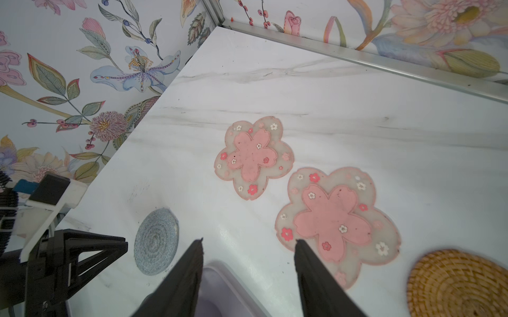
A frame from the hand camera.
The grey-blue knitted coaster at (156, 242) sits 348 mm from the camera.
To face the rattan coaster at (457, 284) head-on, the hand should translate 221 mm to the right and 114 mm down.
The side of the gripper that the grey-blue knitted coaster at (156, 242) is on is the left.
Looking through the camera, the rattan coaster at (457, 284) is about 188 mm away.
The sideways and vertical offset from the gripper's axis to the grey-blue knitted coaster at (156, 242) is 182 mm to the left and 216 mm down.
